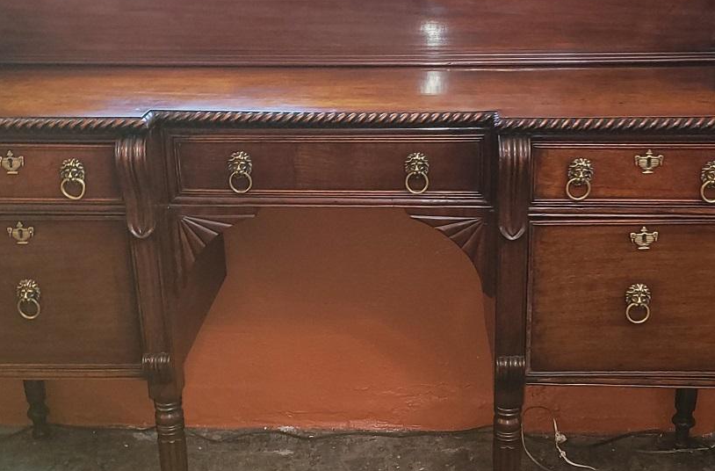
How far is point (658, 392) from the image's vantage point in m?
2.30

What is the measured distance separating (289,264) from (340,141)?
0.65m

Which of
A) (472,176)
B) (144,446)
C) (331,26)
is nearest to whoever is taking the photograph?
(472,176)

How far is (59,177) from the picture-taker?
1654 millimetres

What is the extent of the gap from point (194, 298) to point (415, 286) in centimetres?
57

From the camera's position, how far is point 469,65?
197 cm

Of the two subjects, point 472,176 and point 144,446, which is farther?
point 144,446

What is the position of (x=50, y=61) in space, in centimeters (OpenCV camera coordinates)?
(-68, -39, 203)

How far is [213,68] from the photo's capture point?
2003 millimetres

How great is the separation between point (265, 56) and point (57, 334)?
734 millimetres

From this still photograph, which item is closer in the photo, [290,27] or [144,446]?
[290,27]

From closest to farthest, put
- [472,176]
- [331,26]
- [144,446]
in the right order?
[472,176] < [331,26] < [144,446]

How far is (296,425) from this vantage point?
2382 mm

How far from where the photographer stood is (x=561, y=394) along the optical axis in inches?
90.9

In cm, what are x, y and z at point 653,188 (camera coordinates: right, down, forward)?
(52, -8, 162)

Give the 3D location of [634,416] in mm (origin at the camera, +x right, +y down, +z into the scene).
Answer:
(691, 451, 2317)

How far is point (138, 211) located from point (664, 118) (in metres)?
0.93

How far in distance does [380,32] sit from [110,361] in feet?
2.90

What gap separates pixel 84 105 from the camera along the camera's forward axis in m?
1.69

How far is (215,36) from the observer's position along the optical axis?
200 centimetres

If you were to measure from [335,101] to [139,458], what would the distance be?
113 centimetres

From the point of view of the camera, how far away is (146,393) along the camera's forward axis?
93.5 inches

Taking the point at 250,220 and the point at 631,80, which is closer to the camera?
the point at 631,80
